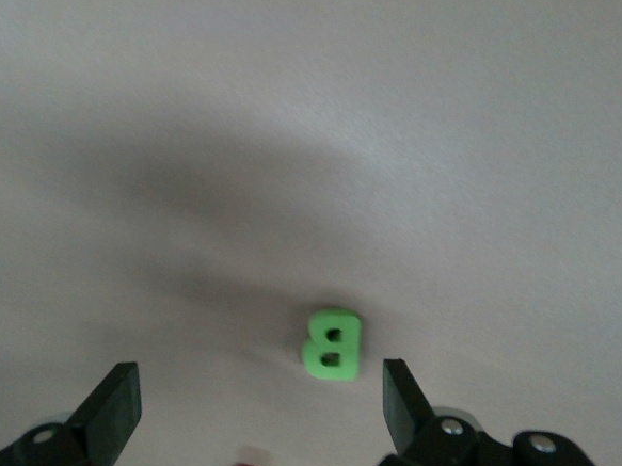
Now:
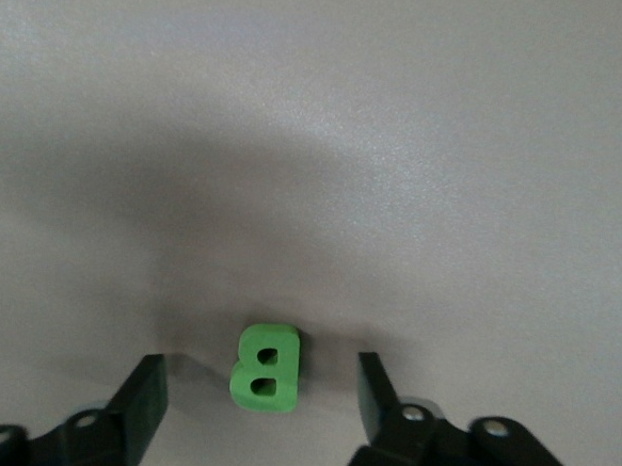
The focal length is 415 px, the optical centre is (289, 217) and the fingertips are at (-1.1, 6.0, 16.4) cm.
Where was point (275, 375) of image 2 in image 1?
[340, 350]
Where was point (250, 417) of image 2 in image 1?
[319, 383]
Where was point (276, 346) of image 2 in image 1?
[340, 326]
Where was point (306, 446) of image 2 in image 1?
[366, 408]
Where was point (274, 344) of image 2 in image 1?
[339, 325]
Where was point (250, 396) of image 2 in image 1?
[319, 366]
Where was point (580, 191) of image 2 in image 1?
[593, 196]
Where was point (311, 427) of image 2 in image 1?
[372, 392]
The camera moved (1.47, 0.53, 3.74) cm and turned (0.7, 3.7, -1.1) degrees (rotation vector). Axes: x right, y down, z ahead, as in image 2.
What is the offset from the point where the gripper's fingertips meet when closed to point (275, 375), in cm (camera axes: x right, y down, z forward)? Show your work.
In image 1: (340, 350)
Lens distortion: small
Without the rotation = (340, 350) rotated by (-0.7, -3.7, 1.1) degrees = (311, 356)
Shift in x = 311 - 275 = 36 px
Pixels from centre = 311 - 289 = 22 px
Depth = (focal length × move right - pixels from centre × move ahead) / shift = (415 × 1.47 - 22 × 3.74) / 36 = (610.05 - 82.28) / 36 = 527.77 / 36 = 14.7 cm
Right of the camera = (x - centre x) × depth / focal length = (275 - 289) × 14.7 / 415 = -0.5 cm
Down from the camera = (y - centre y) × depth / focal length = (375 - 217) × 14.7 / 415 = 5.6 cm
Offset = (right, down, depth) - fingertips = (-0.5, 5.6, 14.7) - (-1.1, 6.0, 16.4) = (0.6, -0.4, -1.7) cm
If I closed now, would that point be between the fingertips? yes
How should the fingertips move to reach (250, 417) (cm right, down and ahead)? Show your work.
In image 1: (319, 383)
Lens distortion: small
Without the rotation = (319, 383) rotated by (-0.7, -3.7, 1.1) degrees = (289, 389)
Shift in x = 289 - 250 = 39 px
Pixels from centre = 289 - 289 = 0 px
Depth = (focal length × move right - pixels from centre × move ahead) / shift = (415 × 1.47 - 0 × 3.74) / 39 = (610.05 - 0) / 39 = 610.05 / 39 = 15.6 cm
Right of the camera = (x - centre x) × depth / focal length = (250 - 289) × 15.6 / 415 = -1.5 cm
Down from the camera = (y - centre y) × depth / focal length = (417 - 217) × 15.6 / 415 = 7.5 cm
Offset = (right, down, depth) - fingertips = (-1.5, 7.5, 15.6) - (-1.1, 6.0, 16.4) = (-0.4, 1.5, -0.8) cm
If I closed now, would that point be between the fingertips? maybe
